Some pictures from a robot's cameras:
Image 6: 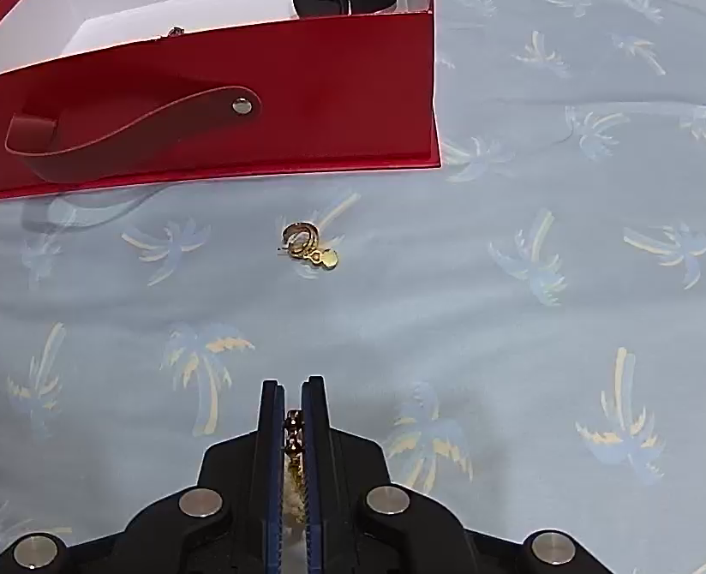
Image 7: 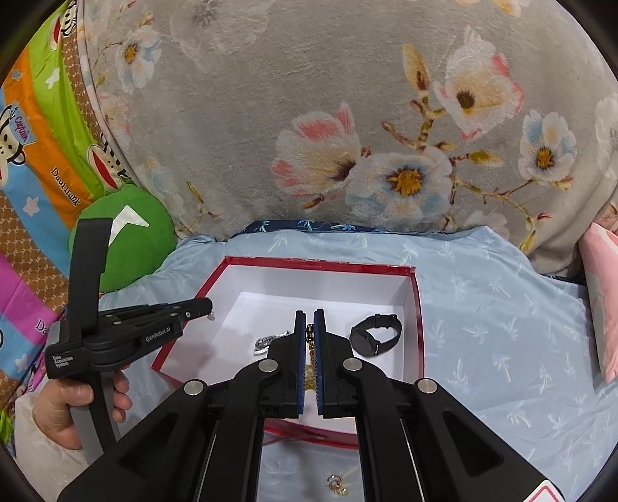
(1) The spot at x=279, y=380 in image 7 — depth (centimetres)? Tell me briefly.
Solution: Its depth is about 7.5cm.
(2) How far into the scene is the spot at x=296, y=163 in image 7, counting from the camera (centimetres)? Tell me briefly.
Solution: Looks like 42.5cm.
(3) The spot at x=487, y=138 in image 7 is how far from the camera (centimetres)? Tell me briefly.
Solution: Somewhere near 28.8cm.
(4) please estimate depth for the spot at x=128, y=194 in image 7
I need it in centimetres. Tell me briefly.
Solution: About 54.1cm.
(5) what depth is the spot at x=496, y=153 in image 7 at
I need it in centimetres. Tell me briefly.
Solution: I'd estimate 29.9cm.
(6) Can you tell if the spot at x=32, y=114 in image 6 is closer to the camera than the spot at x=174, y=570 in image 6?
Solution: no
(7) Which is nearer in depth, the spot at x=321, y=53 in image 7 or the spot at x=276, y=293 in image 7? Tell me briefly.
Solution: I'd say the spot at x=321, y=53 in image 7.
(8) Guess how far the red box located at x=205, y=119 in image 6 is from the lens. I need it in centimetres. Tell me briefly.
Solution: 25.0cm from the camera.
